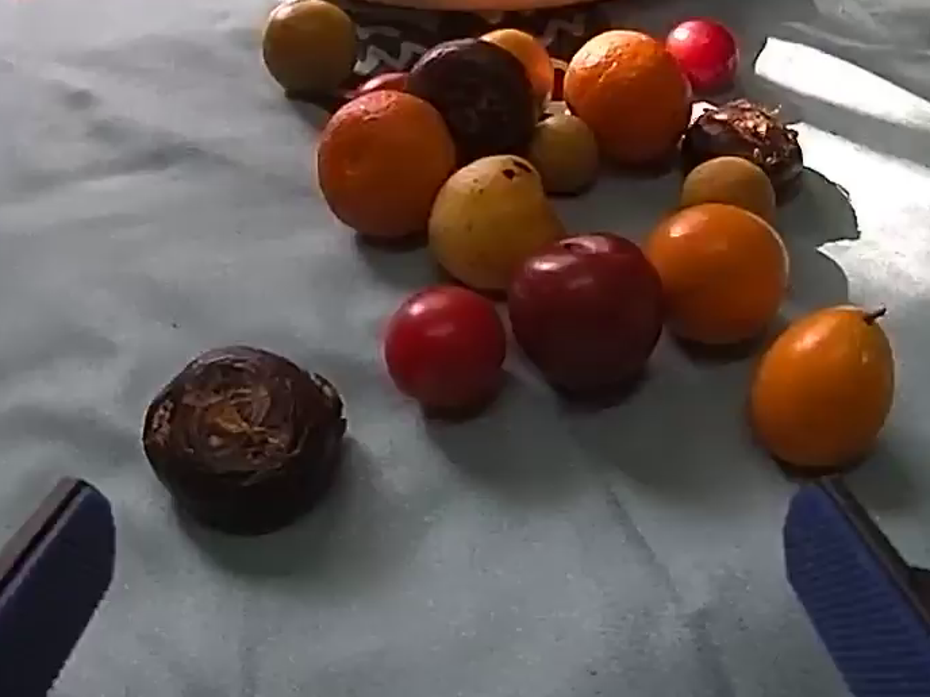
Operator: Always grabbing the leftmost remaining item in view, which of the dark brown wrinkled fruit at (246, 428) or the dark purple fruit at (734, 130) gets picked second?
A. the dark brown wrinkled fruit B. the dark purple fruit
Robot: B
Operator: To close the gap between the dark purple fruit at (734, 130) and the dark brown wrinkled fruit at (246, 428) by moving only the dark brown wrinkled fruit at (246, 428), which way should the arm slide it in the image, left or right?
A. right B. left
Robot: A
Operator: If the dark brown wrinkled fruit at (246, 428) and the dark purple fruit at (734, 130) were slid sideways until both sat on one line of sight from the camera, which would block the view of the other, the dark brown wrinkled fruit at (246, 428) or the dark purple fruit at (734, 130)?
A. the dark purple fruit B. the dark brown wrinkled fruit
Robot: B
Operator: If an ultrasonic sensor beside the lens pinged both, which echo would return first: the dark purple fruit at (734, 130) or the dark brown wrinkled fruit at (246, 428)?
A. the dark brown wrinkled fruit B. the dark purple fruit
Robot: A
